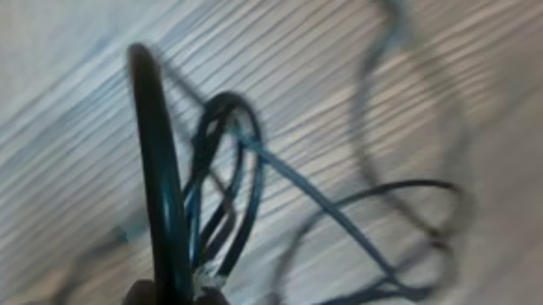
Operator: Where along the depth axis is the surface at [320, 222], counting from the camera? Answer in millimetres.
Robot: 435
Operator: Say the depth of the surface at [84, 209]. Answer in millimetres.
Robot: 396
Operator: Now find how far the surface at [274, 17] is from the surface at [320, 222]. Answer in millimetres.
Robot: 149
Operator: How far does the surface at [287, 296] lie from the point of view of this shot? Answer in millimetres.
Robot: 425
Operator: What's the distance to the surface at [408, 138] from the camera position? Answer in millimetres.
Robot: 454
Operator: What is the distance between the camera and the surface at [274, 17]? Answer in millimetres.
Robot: 437
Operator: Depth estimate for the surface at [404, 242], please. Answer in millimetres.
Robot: 448
